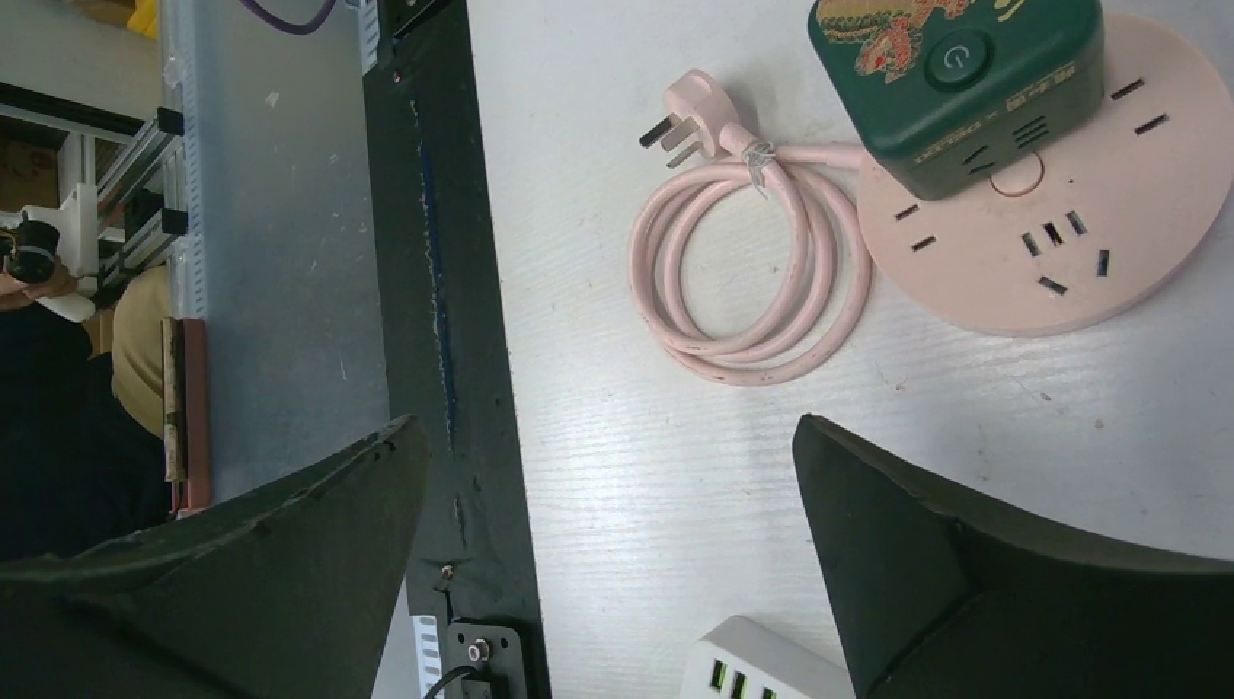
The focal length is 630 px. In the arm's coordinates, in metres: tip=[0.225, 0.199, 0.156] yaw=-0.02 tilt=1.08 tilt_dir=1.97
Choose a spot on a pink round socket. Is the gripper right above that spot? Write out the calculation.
Pink round socket: at (1079, 219)
Going straight down, the gripper lands at: (820, 412)
Offset right in the image ≈ 0.090 m
Offset up in the image ≈ 0.060 m
Image right, in the arm's axes = (cos(yaw), sin(yaw)) = (cos(-0.02), sin(-0.02)) = (1.000, -0.020)
Image up, in the arm's axes = (-sin(yaw), cos(yaw)) = (0.020, 1.000)
Move = offset right × image right + offset up × image up = 0.090 × (1.000, -0.020) + 0.060 × (0.020, 1.000) = (0.091, 0.058) m
New position = tip + move = (0.225, 0.199) + (0.091, 0.058) = (0.316, 0.257) m
Length of the move = √(0.091² + 0.058²) = 0.108 m
Lined up (within 0.02 m)? 0.108 ≥ 0.02, so no
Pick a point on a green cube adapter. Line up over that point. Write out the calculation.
Green cube adapter: at (953, 74)
Going straight down, the gripper lands at: (820, 412)
Offset right in the image ≈ 0.067 m
Offset up in the image ≈ 0.086 m
Image right, in the arm's axes = (cos(yaw), sin(yaw)) = (cos(-0.02), sin(-0.02)) = (1.000, -0.020)
Image up, in the arm's axes = (-sin(yaw), cos(yaw)) = (0.020, 1.000)
Move = offset right × image right + offset up × image up = 0.067 × (1.000, -0.020) + 0.086 × (0.020, 1.000) = (0.069, 0.085) m
New position = tip + move = (0.225, 0.199) + (0.069, 0.085) = (0.294, 0.284) m
Length of the move = √(0.069² + 0.085²) = 0.109 m
Lined up before moving (within 0.02 m)? 0.109 ≥ 0.02, so no
